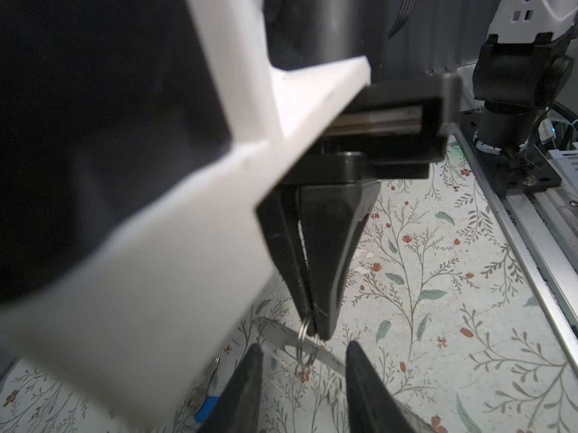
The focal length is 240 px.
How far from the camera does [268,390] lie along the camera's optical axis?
26.0 cm

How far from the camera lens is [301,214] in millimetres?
88

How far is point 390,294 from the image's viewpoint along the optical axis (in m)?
0.279

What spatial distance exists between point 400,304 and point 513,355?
10.1cm

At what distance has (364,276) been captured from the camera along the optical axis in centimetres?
30.4

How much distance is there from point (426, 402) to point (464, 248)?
0.167 metres

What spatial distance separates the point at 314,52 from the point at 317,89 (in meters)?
0.034

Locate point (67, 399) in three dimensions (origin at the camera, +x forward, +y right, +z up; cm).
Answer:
(33.6, -29.0, -22.5)

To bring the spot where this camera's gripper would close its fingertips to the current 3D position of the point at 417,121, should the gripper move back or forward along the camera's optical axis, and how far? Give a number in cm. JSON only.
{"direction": "back", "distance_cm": 2.2}

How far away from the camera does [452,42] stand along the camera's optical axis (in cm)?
54.1

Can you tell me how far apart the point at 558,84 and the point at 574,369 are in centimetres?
26.7

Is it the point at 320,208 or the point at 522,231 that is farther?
the point at 522,231

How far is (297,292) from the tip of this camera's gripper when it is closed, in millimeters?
26

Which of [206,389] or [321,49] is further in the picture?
[206,389]

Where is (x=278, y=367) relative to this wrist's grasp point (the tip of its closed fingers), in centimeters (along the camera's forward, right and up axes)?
(17.7, -1.6, -10.6)

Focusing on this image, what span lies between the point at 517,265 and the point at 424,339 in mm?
131

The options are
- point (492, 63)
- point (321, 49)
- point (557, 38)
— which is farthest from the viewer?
point (492, 63)

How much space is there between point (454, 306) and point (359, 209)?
0.243 m

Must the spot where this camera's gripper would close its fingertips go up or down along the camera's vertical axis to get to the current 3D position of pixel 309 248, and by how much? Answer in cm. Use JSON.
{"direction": "up", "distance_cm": 3.9}

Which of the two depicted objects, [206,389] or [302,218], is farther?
[206,389]

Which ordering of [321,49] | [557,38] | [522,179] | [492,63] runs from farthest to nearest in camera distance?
1. [522,179]
2. [492,63]
3. [557,38]
4. [321,49]

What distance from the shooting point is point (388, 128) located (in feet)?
0.250

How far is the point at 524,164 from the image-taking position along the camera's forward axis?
31.0 cm

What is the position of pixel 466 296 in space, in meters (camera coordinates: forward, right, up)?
(0.251, 0.191, -0.080)

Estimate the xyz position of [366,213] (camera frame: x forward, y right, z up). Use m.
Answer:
(0.099, 0.032, 0.001)

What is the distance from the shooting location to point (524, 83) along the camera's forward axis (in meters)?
0.259

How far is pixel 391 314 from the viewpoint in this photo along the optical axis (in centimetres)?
26.5
